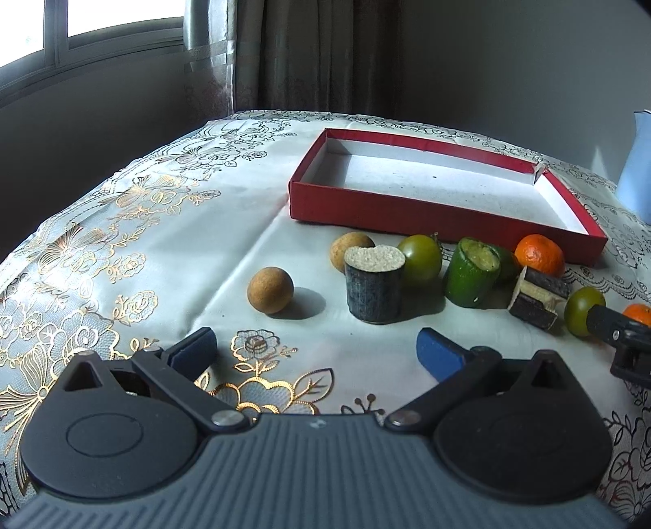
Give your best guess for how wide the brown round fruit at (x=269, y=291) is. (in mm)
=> 27 mm
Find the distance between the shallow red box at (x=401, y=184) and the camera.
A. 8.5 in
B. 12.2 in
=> B
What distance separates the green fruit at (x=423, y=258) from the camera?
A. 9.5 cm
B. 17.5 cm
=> B
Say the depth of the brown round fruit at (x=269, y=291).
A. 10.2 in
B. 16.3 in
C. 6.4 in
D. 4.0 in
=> C
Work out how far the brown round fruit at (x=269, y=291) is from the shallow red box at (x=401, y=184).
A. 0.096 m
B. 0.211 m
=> B
